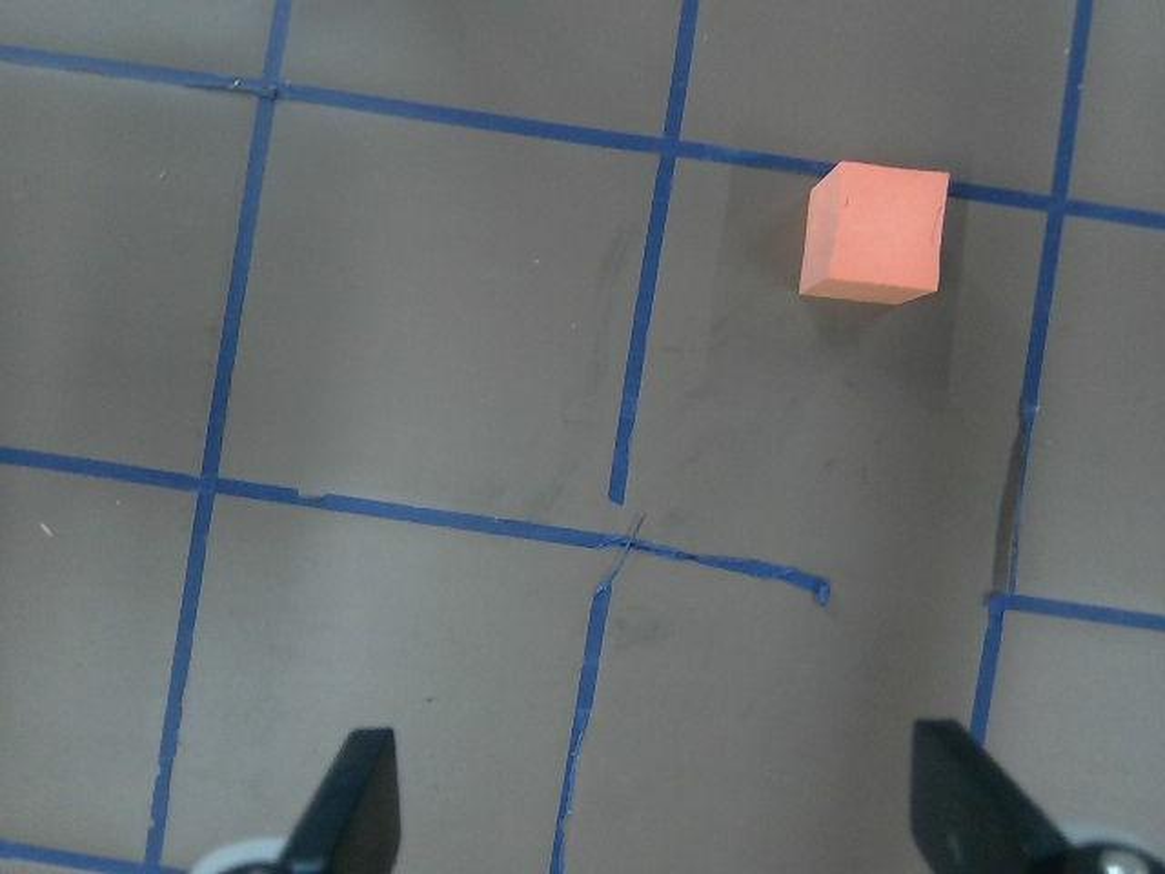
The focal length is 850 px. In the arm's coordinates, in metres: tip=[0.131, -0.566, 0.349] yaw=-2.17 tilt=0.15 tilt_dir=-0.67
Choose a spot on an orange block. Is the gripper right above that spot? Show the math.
Orange block: pixel (876, 217)
Where the gripper would land: (606, 565)
Error right in the picture ≈ 0.144 m
Error up in the picture ≈ 0.186 m
Picture right, in the arm's axes = (cos(yaw), sin(yaw)) = (cos(-2.17), sin(-2.17)) = (-0.564, -0.826)
Picture up, in the arm's axes = (-sin(yaw), cos(yaw)) = (0.826, -0.564)
Move = error right * picture right + error up * picture up = 0.144 * (-0.564, -0.826) + 0.186 * (0.826, -0.564) = (0.072, -0.224) m
New position = tip + move = (0.131, -0.566) + (0.072, -0.224) = (0.203, -0.790) m
Distance to move = sqrt(0.072^2 + (-0.224)^2) = 0.235 m
Lined up (within 0.02 m)? 0.235 >= 0.02, so no
